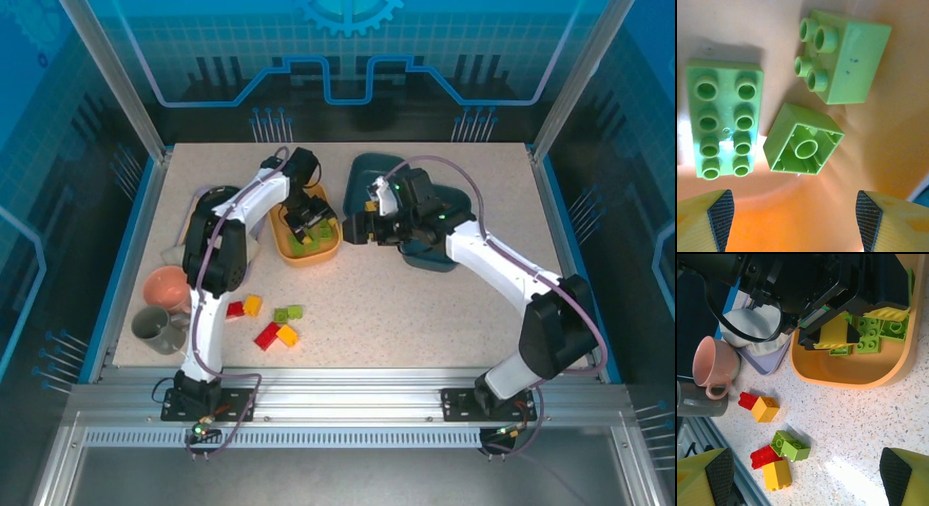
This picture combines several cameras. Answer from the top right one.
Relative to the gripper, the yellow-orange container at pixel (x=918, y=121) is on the right.
